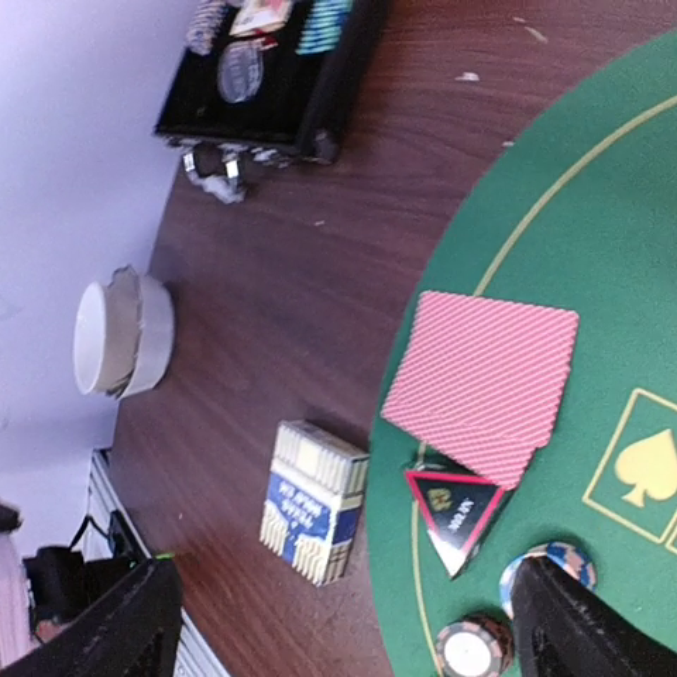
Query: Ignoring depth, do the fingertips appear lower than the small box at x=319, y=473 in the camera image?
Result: Yes
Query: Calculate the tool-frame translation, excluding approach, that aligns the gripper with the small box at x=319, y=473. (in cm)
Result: 1.4 cm to the left, 10.1 cm down
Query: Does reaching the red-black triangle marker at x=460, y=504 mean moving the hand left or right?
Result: Right
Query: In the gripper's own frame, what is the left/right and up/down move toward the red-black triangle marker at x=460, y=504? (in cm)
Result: 5.7 cm to the right, 7.7 cm down
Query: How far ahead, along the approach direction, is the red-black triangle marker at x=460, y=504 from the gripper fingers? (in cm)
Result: 10.6 cm
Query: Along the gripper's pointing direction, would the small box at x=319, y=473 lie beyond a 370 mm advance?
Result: No
